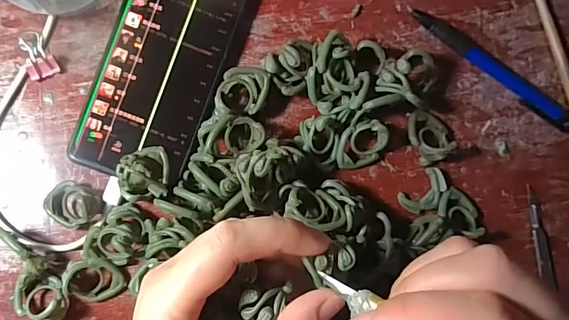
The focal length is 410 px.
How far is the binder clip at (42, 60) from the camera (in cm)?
27.0
